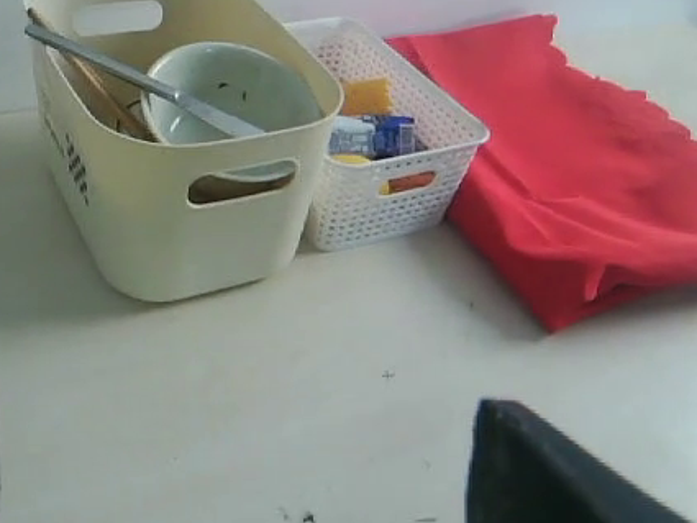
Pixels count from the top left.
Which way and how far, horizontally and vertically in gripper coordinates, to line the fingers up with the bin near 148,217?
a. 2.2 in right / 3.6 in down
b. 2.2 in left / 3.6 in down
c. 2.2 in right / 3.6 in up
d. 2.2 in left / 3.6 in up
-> b
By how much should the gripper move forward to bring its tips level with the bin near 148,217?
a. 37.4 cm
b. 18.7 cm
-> a
